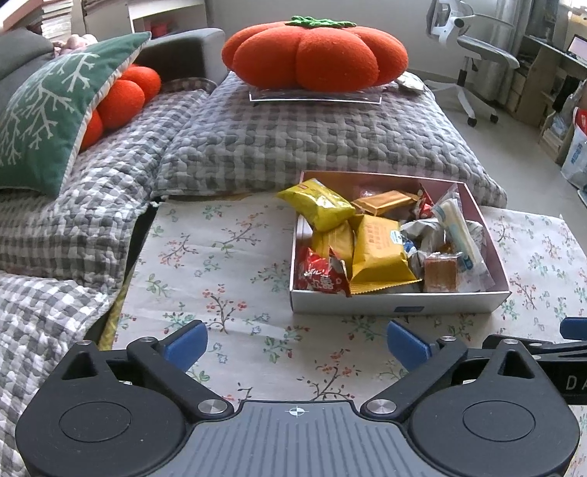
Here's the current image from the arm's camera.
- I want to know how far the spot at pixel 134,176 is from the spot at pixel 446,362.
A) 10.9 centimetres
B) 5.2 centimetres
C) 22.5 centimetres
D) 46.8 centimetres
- D
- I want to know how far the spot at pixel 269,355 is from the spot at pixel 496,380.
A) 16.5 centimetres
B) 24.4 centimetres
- B
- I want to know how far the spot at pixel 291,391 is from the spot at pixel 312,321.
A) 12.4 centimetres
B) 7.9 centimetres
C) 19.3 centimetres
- B
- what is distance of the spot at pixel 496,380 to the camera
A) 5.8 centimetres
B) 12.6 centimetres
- A
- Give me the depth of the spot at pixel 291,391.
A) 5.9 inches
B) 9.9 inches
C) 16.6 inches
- B
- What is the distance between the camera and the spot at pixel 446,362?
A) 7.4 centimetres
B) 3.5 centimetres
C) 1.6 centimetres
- A
